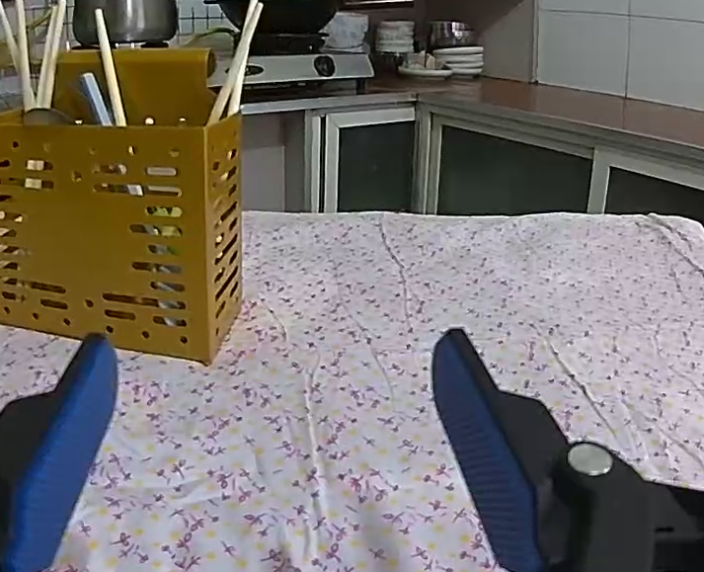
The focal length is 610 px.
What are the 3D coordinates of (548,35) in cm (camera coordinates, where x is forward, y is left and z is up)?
(171.3, -63.6, 75.1)

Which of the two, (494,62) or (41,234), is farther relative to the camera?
(494,62)

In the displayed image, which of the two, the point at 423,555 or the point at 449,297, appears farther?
the point at 449,297

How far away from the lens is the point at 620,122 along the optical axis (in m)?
1.126

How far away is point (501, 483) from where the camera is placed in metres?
0.089

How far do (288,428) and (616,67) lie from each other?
65.30 inches

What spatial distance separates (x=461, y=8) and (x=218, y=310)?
188.8cm

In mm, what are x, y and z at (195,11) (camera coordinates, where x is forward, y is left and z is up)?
(1571, 440, 782)

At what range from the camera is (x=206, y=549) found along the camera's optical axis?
0.681 ft

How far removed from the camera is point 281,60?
127.9 centimetres

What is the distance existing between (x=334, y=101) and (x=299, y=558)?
1206mm

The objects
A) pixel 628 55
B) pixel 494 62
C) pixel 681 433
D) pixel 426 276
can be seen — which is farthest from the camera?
pixel 494 62

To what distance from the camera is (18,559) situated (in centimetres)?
6.4

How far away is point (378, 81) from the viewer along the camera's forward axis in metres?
1.603

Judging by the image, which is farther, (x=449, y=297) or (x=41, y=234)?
(x=449, y=297)

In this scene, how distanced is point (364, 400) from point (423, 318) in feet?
0.315

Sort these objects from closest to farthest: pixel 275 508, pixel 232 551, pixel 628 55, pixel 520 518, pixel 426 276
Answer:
pixel 520 518
pixel 232 551
pixel 275 508
pixel 426 276
pixel 628 55

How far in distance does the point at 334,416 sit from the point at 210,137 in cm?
15.0

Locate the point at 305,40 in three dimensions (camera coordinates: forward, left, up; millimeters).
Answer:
(1396, 106, 595)

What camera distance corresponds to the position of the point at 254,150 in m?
1.298

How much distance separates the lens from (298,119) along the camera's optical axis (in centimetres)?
129.1

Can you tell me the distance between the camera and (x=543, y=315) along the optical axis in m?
0.381

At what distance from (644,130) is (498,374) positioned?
0.933 metres
